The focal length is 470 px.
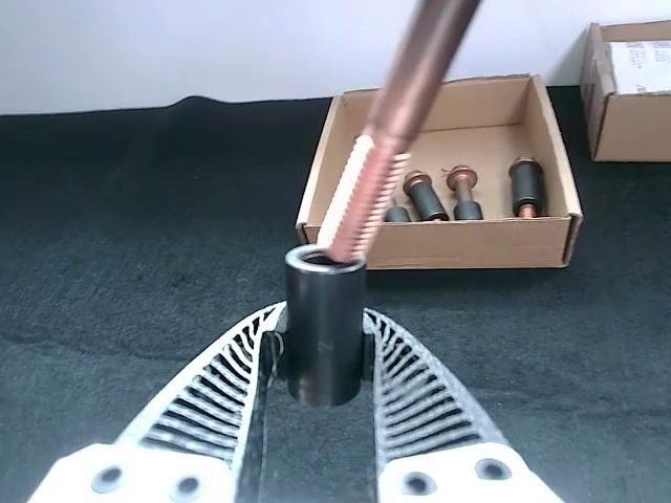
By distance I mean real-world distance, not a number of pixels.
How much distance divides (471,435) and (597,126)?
0.967 feet

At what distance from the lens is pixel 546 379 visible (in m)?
0.23

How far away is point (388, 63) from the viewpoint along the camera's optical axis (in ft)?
1.38

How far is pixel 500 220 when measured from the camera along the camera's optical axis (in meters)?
0.25

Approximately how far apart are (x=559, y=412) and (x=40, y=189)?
455 mm

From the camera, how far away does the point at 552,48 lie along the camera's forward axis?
0.38 m

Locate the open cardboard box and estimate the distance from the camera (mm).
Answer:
(445,173), 343 mm

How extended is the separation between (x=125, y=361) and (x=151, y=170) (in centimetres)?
20.3

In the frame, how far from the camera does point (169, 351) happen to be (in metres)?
0.28

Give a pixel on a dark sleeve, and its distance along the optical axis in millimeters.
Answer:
(323,325), 114 millimeters

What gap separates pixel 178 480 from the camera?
7.4 cm

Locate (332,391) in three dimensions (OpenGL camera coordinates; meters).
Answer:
(0.000, -0.037, -0.119)

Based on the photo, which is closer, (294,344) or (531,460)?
(294,344)

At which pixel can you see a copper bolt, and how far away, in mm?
(393, 131), 98 mm

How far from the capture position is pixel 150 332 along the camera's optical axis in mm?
294

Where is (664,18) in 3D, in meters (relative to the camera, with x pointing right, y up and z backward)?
(0.241, 0.164, -0.343)

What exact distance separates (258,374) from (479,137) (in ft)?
1.01

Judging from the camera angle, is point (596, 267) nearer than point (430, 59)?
No

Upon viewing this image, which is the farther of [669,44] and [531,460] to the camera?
[669,44]

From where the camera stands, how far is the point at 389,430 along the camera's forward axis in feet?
0.29
